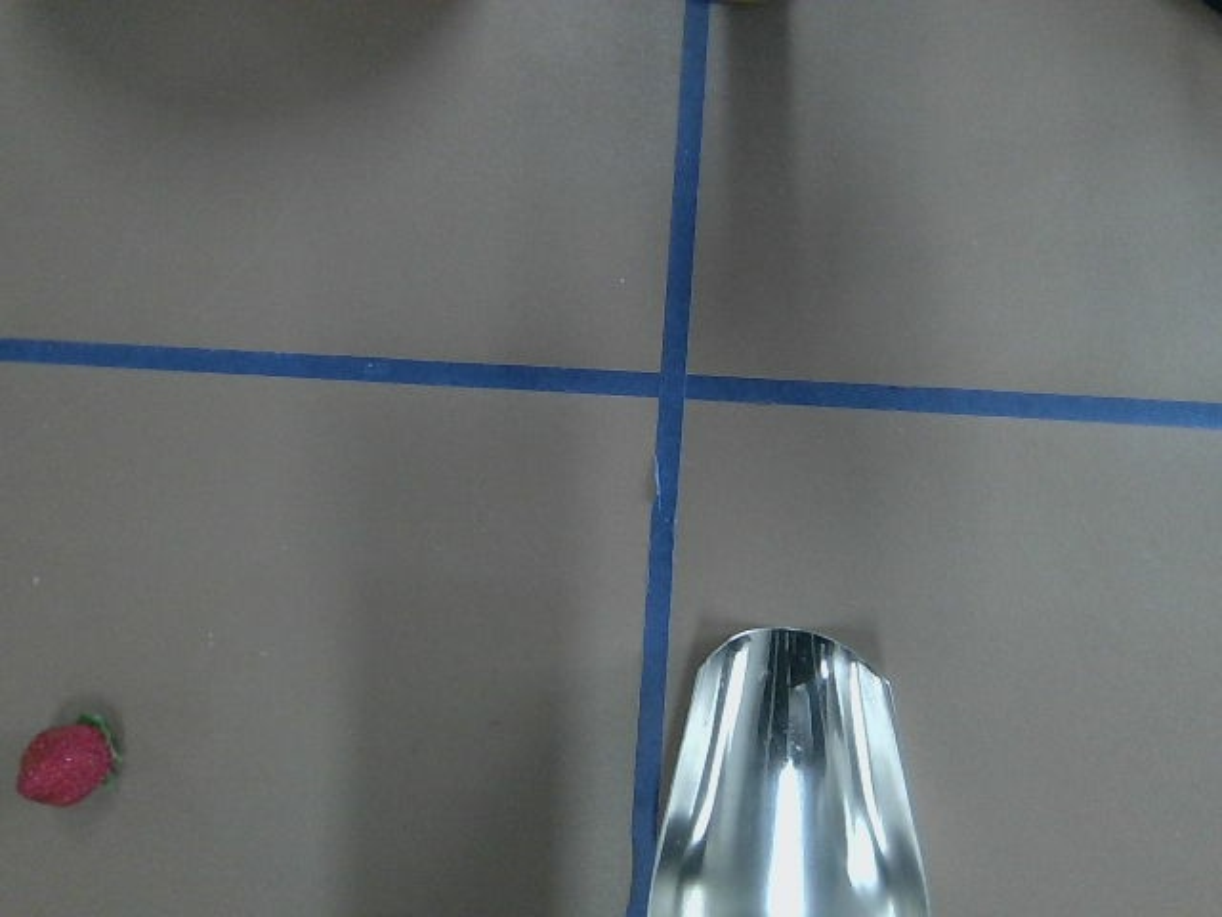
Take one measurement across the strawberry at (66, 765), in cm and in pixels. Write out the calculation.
Actual size ≈ 3.1 cm
Edges: (51, 726), (80, 800)
Size in pixels = √((80 - 51)² + (800 - 726)²) = 79 px
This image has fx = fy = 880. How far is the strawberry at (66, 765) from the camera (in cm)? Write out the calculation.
Distance = focal length × actual size / size in pixels = 880 × 3.1 / 79 = 34.5 cm
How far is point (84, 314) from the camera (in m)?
0.36
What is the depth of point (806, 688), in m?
0.33
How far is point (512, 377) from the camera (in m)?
0.35
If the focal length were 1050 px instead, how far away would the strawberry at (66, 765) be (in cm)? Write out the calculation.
Distance = focal length × actual size / size in pixels = 1050 × 3.1 / 79 = 41.2 cm
